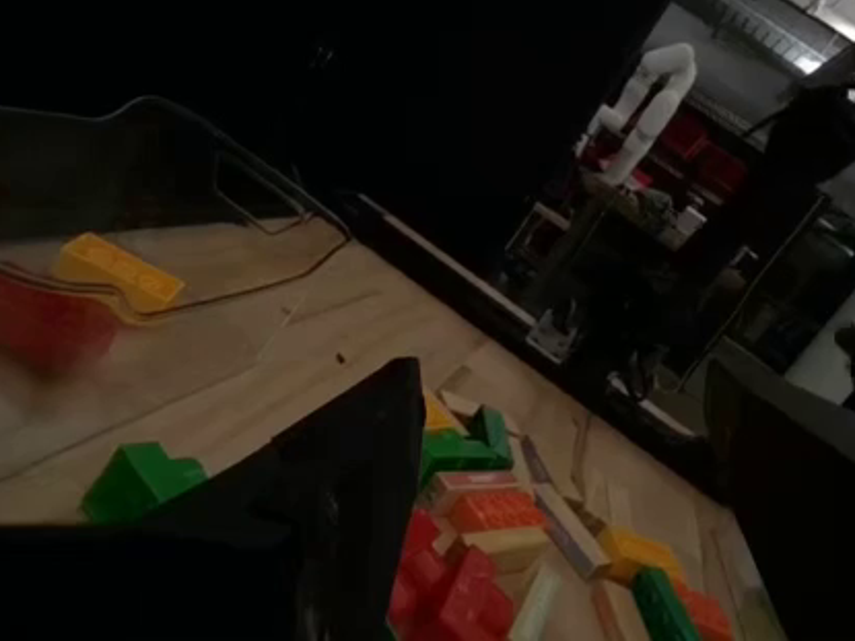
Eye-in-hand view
TCP delta to the orange brick at [489, 510]: 2.4 centimeters to the left, 22.9 centimeters down and 25.1 centimeters forward
sideways move to the green brick at [145, 477]: 16.6 centimeters to the left
the green brick at [145, 477] up/down offset (gripper frame): 12.1 centimeters down
side shift to align with the yellow brick at [95, 260]: 25.7 centimeters to the left
